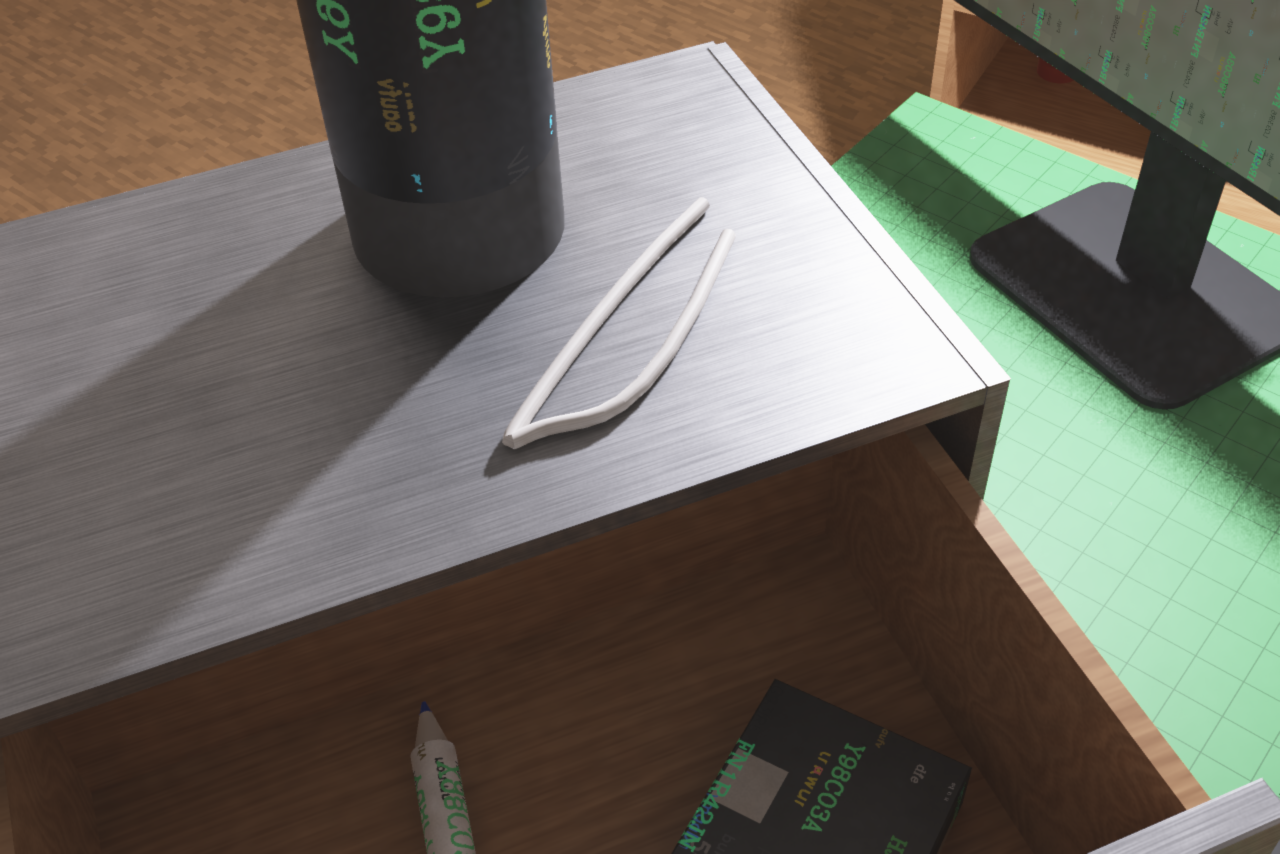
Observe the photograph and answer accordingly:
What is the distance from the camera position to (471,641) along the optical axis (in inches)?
21.48

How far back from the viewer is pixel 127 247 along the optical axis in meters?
0.51

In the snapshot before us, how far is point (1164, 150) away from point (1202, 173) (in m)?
0.04

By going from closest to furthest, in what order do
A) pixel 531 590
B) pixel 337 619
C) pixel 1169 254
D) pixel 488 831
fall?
pixel 337 619, pixel 488 831, pixel 531 590, pixel 1169 254

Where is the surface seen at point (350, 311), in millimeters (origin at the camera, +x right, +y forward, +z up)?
(-97, 484, 39)

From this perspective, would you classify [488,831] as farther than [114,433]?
Yes

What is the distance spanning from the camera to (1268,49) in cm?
91.1

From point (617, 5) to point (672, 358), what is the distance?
2284mm

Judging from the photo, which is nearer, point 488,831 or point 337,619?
point 337,619

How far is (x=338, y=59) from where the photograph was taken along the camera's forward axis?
0.43 meters

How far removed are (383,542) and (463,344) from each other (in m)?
0.08

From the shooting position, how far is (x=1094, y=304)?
3.595 feet

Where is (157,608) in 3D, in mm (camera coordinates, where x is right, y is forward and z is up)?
(-135, 401, -51)

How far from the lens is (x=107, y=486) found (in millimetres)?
433

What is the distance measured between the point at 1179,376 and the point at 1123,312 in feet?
0.24

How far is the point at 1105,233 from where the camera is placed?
45.38 inches

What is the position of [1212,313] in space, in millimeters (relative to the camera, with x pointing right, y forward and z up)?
(432, 1085, 86)

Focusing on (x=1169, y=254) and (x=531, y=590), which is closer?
(x=531, y=590)

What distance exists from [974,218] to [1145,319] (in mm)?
173

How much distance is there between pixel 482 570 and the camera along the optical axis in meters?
0.41

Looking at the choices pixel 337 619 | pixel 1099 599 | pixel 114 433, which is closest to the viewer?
pixel 337 619

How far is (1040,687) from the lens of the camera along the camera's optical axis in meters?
0.45

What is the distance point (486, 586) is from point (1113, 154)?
132.2cm
